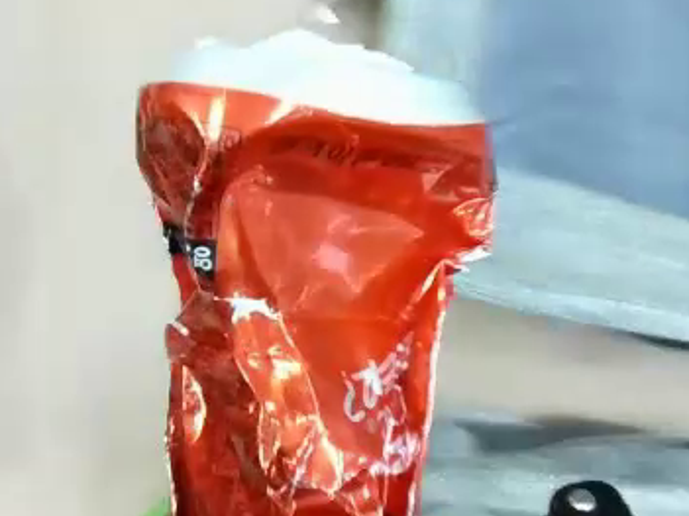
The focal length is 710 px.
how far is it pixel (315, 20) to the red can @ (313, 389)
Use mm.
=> 198 mm
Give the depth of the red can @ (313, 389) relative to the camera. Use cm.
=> 10 cm
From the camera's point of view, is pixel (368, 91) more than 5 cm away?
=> yes
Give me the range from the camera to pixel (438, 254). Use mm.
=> 105 mm
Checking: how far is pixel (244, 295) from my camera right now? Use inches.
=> 4 in
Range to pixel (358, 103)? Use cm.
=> 10 cm
